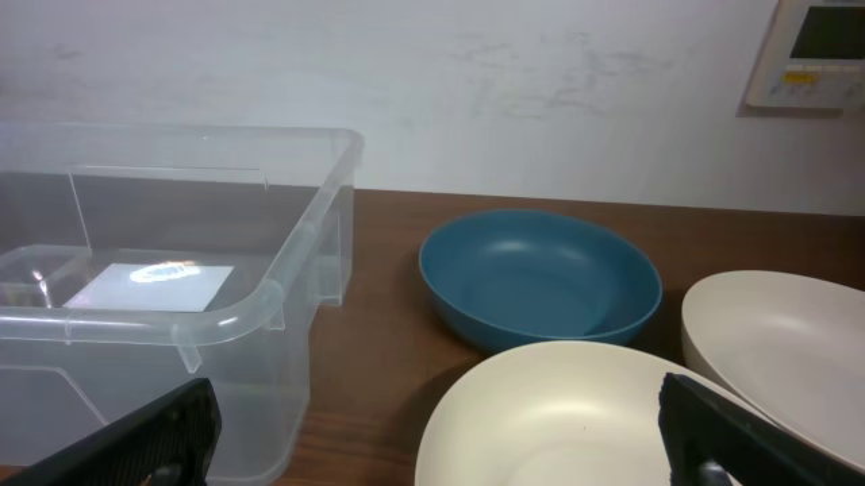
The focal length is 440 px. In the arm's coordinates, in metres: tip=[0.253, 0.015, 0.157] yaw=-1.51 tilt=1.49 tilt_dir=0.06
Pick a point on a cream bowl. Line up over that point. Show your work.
Cream bowl: at (594, 419)
Where the gripper would land: below the image
Gap right in the image ~ 0.108 m
Gap up in the image ~ 0.124 m
Image right, in the arm's axes = (cos(yaw), sin(yaw)) = (cos(-1.51), sin(-1.51)) = (0.061, -0.998)
Image up, in the arm's axes = (-sin(yaw), cos(yaw)) = (0.998, 0.061)
Move = gap right * image right + gap up * image up = 0.108 * (0.061, -0.998) + 0.124 * (0.998, 0.061) = (0.130, -0.100) m
Goal = tip + move = (0.253, 0.015) + (0.130, -0.100) = (0.383, -0.085) m
Length of the move = sqrt(0.130**2 + (-0.100)**2) = 0.164 m
Already lined up (within 0.02 m)? 0.164 >= 0.02, so no
